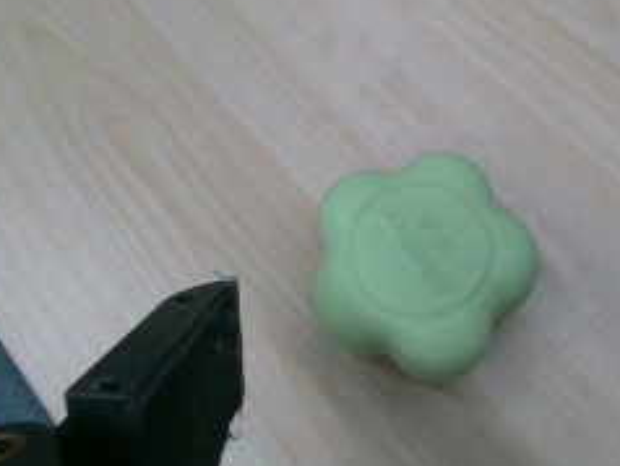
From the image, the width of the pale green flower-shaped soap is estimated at 6.0 cm.
